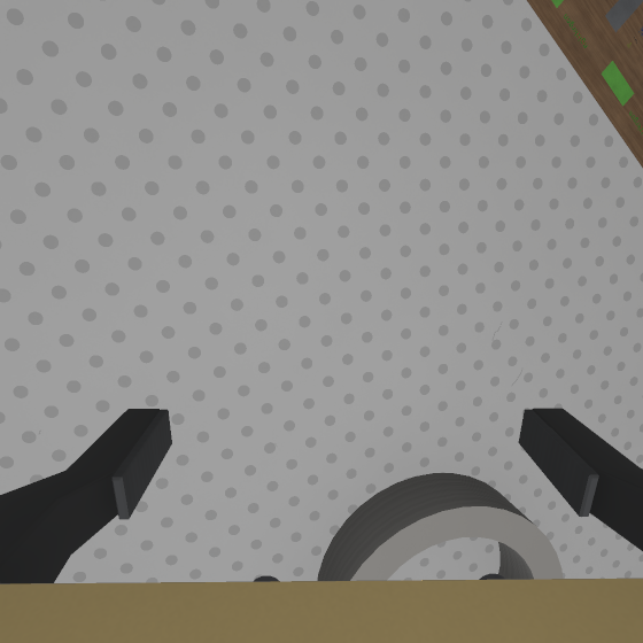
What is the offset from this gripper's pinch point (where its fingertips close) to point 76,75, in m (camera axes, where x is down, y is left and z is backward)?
(-0.107, 0.083, -0.004)

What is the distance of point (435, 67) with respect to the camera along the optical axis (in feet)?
0.477

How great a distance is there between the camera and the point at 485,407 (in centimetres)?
17.3

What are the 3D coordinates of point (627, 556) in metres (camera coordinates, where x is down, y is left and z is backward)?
(0.121, -0.157, -0.206)

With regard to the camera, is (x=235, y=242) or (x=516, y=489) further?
(x=516, y=489)

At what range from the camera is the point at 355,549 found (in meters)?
0.153

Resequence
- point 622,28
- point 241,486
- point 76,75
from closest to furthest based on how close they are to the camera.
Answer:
1. point 76,75
2. point 241,486
3. point 622,28

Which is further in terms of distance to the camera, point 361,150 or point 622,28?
point 622,28

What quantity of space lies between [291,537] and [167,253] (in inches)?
4.82

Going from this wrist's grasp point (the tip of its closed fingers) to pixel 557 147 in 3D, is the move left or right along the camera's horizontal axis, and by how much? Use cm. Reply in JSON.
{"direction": "right", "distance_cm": 8.7}

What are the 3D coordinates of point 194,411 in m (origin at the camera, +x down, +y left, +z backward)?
(0.033, 0.047, -0.148)

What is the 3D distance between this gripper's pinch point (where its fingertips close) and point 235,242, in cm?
7.3

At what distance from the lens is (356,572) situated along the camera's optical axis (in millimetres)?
145

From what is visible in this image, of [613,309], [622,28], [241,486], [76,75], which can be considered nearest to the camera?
[76,75]

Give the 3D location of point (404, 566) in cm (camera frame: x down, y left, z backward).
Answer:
(10.9, -3.7, -17.8)

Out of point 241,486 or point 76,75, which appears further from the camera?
point 241,486

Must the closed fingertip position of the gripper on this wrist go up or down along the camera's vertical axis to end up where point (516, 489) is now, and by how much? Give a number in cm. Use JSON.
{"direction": "down", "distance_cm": 4.6}

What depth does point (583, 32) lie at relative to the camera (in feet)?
3.592

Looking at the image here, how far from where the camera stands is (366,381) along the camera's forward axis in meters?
0.160

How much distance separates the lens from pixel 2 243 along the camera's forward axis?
12.7 centimetres

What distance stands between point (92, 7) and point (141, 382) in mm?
119

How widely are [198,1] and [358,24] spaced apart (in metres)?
0.053

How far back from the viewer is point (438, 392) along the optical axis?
0.549 feet

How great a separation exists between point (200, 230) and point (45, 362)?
0.068m

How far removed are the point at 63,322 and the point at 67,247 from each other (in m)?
0.025

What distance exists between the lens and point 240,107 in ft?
0.441

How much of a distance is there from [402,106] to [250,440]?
0.137 m
